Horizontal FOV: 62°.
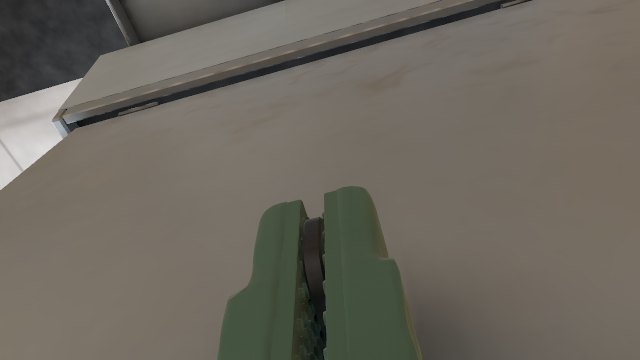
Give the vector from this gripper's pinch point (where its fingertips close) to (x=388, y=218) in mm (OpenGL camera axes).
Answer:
(22, -8, -31)

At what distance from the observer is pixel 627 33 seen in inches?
10.75

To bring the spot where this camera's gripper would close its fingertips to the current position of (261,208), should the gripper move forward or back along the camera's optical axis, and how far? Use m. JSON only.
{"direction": "forward", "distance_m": 0.064}

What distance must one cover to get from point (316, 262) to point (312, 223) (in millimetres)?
13

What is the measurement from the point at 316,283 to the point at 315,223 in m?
0.016

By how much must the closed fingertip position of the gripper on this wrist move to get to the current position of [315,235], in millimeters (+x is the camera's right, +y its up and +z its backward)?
(-2, -6, 37)

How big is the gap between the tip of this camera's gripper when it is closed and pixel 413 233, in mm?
36

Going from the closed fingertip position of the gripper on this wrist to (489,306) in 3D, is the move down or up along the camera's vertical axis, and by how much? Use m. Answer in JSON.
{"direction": "down", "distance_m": 0.026}

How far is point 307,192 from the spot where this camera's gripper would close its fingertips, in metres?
0.066

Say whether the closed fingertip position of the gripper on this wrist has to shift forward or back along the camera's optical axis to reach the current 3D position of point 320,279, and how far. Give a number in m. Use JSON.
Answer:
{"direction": "back", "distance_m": 0.045}

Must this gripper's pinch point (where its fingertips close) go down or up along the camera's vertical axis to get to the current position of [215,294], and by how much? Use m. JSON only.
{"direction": "down", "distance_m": 0.031}

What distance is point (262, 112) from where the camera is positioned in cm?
33.1

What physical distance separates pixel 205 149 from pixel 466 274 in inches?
7.56

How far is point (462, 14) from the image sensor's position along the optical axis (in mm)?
419

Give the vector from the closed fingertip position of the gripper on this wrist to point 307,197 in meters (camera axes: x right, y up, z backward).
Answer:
(-0.006, -0.002, -0.062)

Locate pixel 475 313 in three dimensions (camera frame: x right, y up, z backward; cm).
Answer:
(3.7, -3.2, -12.7)

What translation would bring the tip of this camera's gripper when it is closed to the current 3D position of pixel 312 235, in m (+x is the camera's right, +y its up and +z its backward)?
(-0.003, -0.006, 0.037)

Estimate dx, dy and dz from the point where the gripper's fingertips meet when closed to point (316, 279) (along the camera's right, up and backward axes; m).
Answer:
(-0.002, -0.014, 0.045)

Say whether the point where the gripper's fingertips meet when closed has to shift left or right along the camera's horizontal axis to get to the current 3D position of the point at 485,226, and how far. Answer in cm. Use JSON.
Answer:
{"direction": "right", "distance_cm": 4.8}

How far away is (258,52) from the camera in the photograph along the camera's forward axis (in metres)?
0.432
